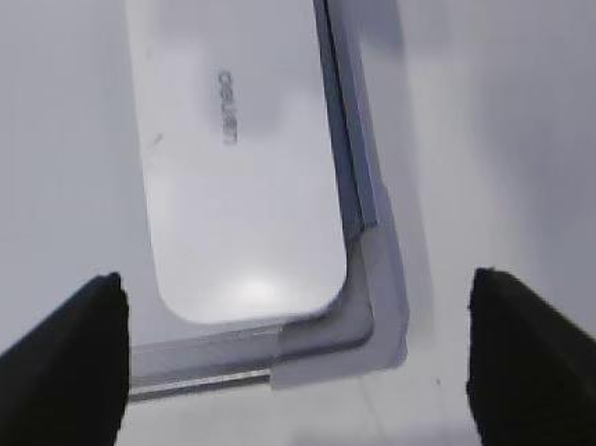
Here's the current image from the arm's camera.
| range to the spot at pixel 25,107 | 24.7cm |
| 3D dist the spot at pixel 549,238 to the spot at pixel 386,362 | 7.2cm |
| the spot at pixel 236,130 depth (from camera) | 21.0cm |
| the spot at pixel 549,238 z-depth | 23.8cm |
